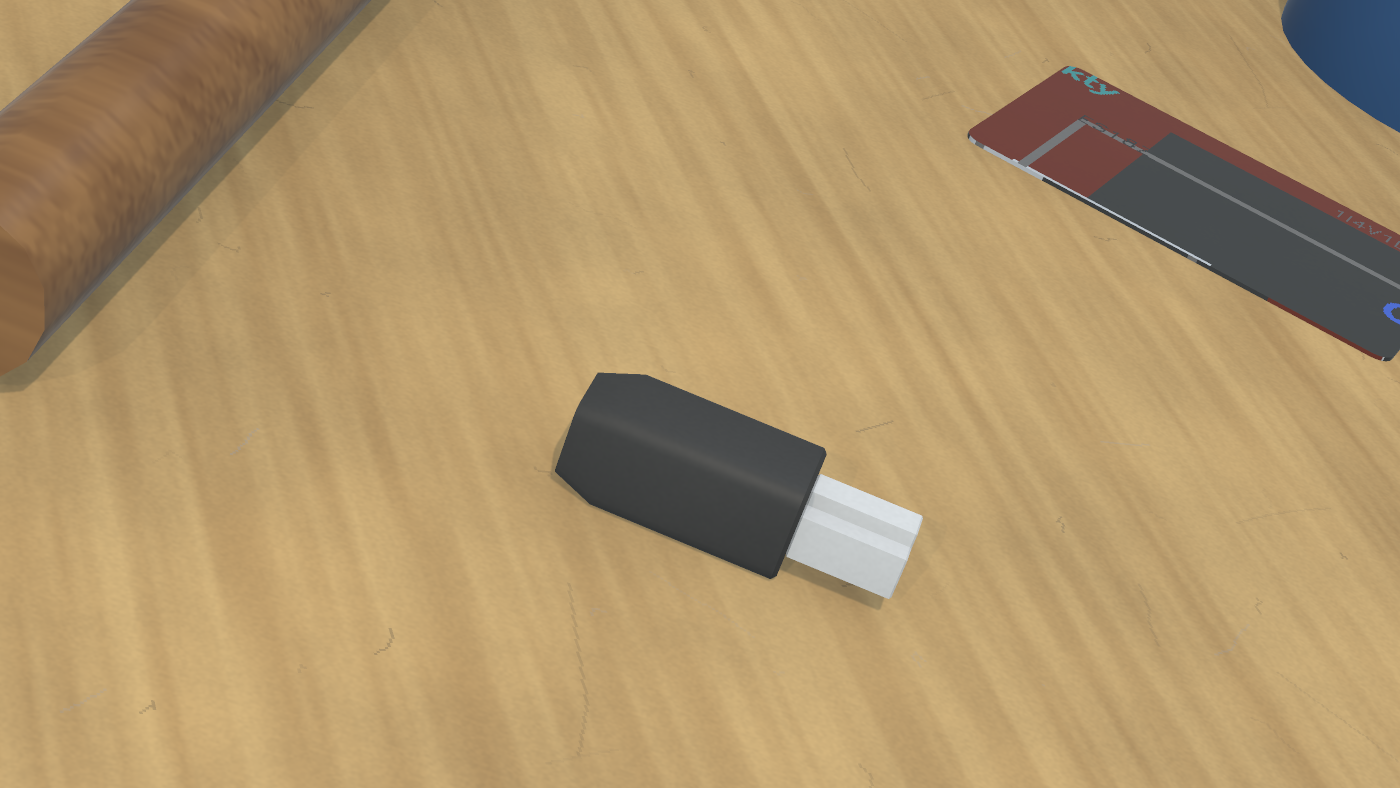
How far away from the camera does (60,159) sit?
13.77 inches

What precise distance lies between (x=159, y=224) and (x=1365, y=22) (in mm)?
286

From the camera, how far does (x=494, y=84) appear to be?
0.464m

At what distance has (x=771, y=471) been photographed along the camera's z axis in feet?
1.188

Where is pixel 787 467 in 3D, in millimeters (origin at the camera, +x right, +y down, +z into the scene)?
(11, 10, 364)

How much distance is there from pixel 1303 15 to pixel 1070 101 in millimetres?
89

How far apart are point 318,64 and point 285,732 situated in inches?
6.52

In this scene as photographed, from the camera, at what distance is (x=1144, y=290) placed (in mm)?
476

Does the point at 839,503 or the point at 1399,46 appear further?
the point at 1399,46

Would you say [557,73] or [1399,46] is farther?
[1399,46]

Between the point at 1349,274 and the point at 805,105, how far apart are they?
104 millimetres

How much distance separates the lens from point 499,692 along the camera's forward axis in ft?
1.085

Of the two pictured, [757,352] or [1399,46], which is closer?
[757,352]

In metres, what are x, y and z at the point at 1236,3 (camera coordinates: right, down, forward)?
(0.118, -0.086, 0.610)

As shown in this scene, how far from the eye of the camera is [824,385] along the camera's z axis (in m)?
0.415

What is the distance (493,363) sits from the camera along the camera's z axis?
1.284ft

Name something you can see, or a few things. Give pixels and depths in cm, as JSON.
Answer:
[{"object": "card", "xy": [1207, 204], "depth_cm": 51.2}]

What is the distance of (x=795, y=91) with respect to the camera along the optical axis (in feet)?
1.638
